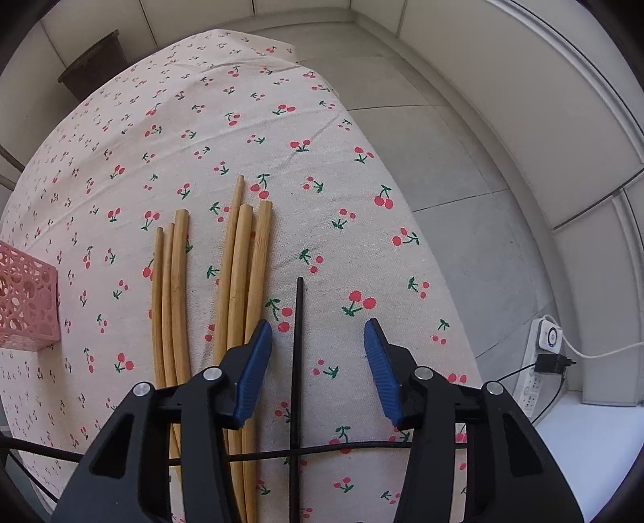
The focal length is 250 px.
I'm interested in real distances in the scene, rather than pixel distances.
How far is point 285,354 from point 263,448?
5.7cm

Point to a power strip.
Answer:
(531, 387)

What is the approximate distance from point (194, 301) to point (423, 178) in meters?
0.482

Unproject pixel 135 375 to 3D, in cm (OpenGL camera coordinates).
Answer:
(-11.2, -6.8, -11.1)

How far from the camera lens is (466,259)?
16.27 inches

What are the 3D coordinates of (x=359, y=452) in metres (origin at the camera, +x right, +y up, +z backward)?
(0.022, -0.101, -0.105)

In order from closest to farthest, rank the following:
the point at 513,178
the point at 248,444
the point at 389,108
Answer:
the point at 248,444 < the point at 513,178 < the point at 389,108

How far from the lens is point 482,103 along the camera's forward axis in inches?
15.49

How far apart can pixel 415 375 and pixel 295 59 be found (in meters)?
0.380

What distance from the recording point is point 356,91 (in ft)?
1.735

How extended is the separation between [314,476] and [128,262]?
17.4 cm

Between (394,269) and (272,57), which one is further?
(272,57)

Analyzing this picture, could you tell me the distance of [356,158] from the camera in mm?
151

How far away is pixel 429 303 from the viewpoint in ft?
0.415

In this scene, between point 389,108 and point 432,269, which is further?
point 389,108

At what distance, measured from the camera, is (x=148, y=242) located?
13.4 centimetres

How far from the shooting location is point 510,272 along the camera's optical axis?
40.9cm

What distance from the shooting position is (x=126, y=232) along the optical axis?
136 millimetres

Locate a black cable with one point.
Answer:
[322, 449]
